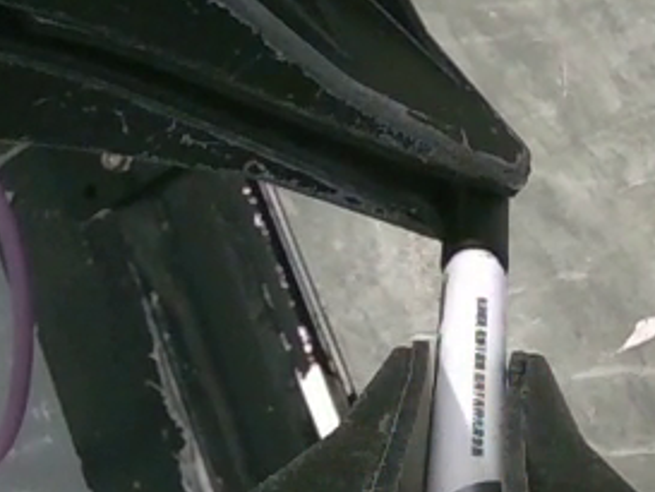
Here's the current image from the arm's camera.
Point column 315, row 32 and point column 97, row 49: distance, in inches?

1.3

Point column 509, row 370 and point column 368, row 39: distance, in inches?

2.4

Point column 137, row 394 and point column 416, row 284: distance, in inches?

5.1

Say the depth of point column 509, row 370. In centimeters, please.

14.1

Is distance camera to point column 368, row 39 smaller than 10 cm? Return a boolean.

False

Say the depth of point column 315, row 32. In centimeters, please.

16.0

